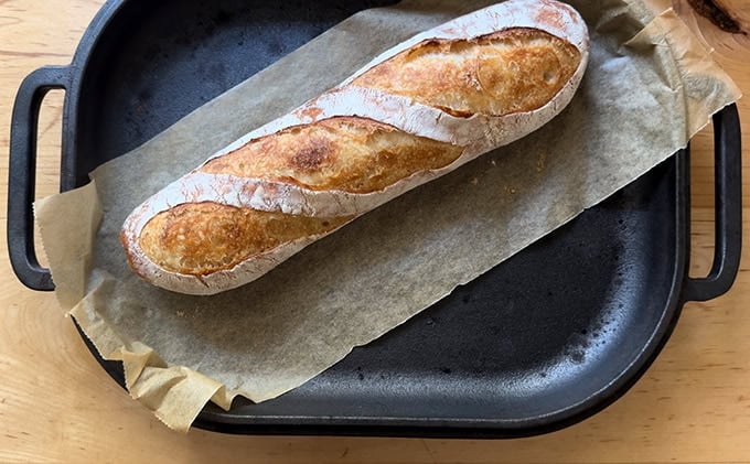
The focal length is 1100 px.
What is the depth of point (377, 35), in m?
0.639
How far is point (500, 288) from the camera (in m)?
0.628
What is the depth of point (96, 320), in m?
0.596
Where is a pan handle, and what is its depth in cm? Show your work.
Location: (28, 174)
Edges: (21, 280), (34, 71)
Apparent size = sqrt((34 - 21)^2 + (280 - 71)^2) = 209 px
Real size: about 11.3 cm
Depth = focal length * real size / apparent size = 1100 * 11.3 / 209 = 59.5 cm
